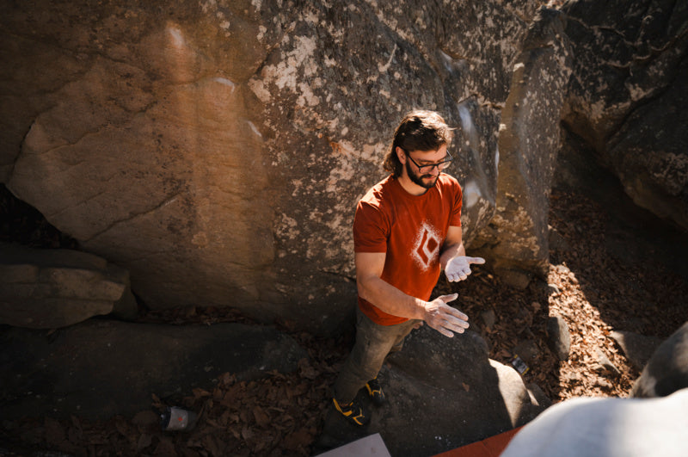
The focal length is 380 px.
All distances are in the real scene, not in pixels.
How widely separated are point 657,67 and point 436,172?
20.0ft

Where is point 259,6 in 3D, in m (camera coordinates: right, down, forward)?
(-0.57, -1.49, 2.55)

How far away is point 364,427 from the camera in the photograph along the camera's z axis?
116 inches

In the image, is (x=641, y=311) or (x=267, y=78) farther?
(x=641, y=311)

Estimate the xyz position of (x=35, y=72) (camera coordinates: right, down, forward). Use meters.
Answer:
(-2.03, -1.02, 2.50)

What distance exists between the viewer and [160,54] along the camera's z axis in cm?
248

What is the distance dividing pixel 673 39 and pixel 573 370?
5220 mm

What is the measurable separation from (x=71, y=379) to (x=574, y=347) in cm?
525

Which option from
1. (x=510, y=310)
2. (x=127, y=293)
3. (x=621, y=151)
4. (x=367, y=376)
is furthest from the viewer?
(x=621, y=151)

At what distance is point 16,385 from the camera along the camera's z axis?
2.64 metres

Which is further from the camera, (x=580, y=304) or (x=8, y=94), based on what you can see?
(x=580, y=304)

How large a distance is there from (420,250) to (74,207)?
264 centimetres

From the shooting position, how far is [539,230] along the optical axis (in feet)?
16.9

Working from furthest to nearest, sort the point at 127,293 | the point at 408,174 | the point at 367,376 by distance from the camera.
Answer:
1. the point at 127,293
2. the point at 367,376
3. the point at 408,174

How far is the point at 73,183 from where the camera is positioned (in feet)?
9.36

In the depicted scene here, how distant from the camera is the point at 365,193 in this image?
323cm

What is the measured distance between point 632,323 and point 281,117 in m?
5.47

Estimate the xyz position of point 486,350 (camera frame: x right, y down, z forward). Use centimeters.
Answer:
(145, 124, 387)

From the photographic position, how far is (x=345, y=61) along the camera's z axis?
9.66ft

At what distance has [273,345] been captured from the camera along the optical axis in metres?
3.22

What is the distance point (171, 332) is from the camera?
3.13 meters

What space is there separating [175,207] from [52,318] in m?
1.20

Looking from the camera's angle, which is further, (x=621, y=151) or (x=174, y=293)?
(x=621, y=151)
